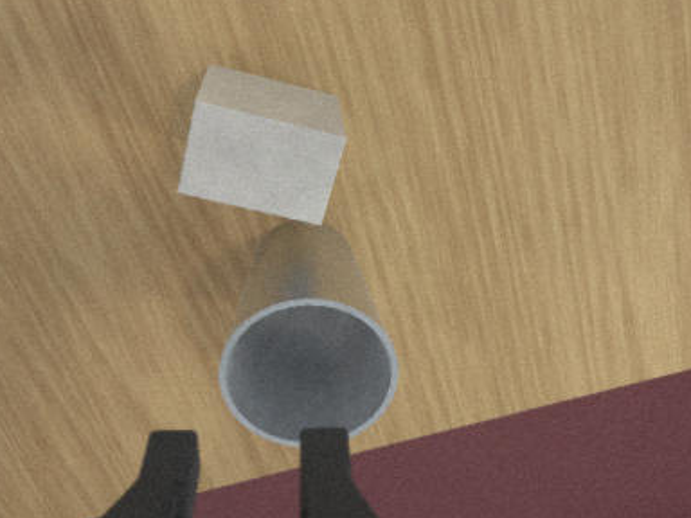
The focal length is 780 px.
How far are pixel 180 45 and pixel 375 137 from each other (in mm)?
107

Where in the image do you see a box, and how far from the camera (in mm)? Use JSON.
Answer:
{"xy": [263, 144], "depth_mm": 327}

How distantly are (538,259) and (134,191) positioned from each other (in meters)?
0.225

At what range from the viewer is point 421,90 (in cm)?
39.2

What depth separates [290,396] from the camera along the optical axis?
0.373 metres

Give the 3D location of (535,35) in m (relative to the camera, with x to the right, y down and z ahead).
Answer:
(0.092, -0.109, 0.384)

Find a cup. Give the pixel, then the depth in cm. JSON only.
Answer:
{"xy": [306, 344], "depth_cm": 40.9}

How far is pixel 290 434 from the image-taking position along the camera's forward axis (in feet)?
1.156

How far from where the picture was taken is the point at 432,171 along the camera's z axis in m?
0.412

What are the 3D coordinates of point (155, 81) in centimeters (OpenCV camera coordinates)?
(-9.4, -8.7, 38.0)

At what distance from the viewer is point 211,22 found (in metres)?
0.370

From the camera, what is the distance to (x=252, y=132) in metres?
0.324

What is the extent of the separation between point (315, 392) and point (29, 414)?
20.1 cm

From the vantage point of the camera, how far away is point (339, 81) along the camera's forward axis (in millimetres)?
387

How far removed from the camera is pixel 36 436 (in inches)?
18.57
